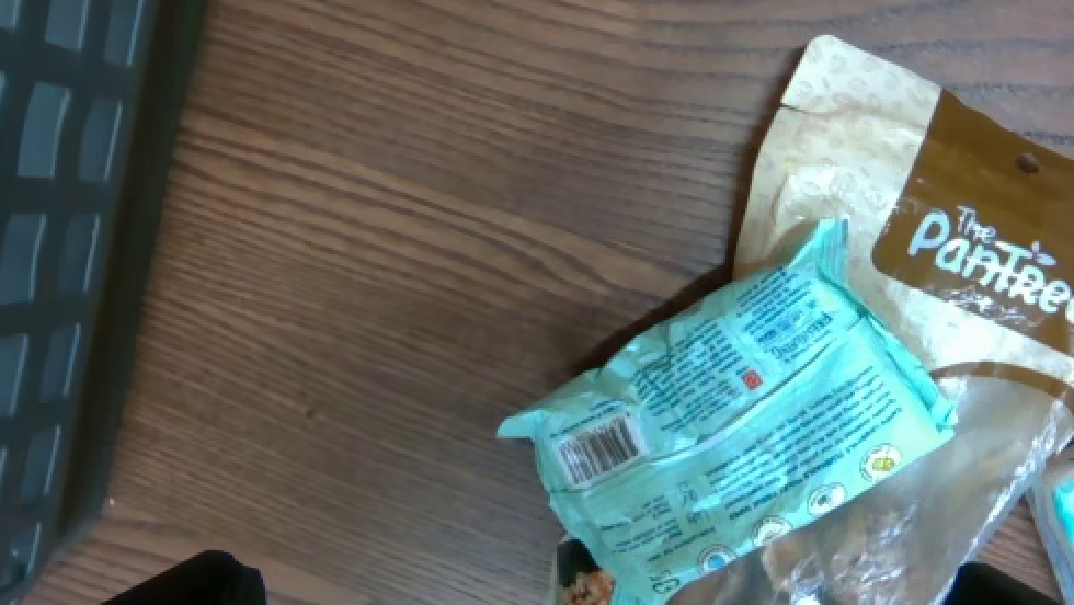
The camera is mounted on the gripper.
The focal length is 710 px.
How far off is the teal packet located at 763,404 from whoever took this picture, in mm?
It's roughly 214 millimetres from the lens.
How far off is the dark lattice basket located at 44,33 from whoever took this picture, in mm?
It's roughly 183 millimetres from the lens.
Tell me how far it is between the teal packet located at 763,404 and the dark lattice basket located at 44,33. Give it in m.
Close to 0.220 metres.
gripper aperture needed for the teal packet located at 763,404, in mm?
73 millimetres wide.
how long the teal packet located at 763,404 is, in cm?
Best guess, 11.5 centimetres.
